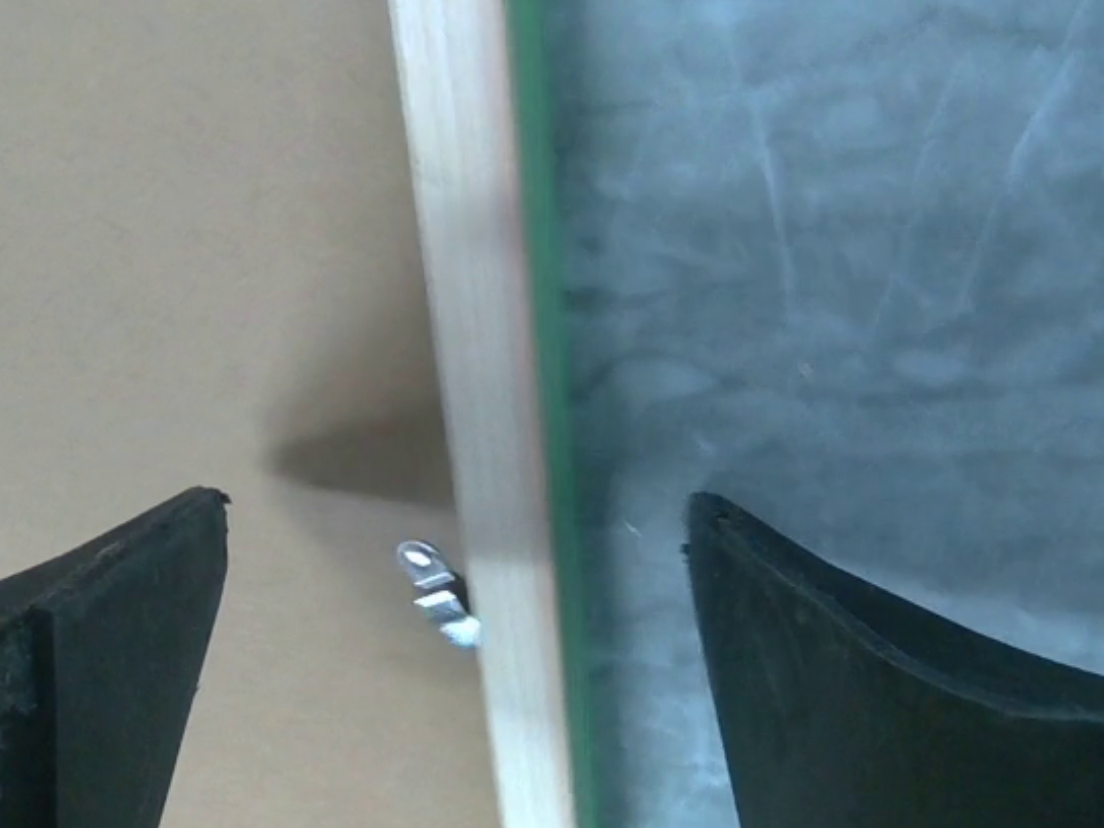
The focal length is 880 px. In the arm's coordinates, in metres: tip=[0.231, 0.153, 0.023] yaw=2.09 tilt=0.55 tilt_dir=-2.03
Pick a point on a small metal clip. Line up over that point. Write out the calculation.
Small metal clip: at (439, 587)
Going straight down, the gripper lands at: (461, 501)
Error right in the image ≈ -0.010 m
Error up in the image ≈ -0.027 m
Image right, in the arm's axes = (cos(yaw), sin(yaw)) = (cos(2.09), sin(2.09)) = (-0.496, 0.868)
Image up, in the arm's axes = (-sin(yaw), cos(yaw)) = (-0.868, -0.496)
Move = error right * image right + error up * image up = -0.010 * (-0.496, 0.868) + (-0.027) * (-0.868, -0.496) = (0.028, 0.005) m
Goal = tip + move = (0.231, 0.153) + (0.028, 0.005) = (0.259, 0.158) m
Length of the move = sqrt(0.028^2 + 0.005^2) = 0.028 m
Lined up before moving (within 0.02 m)? 0.028 >= 0.02, so no
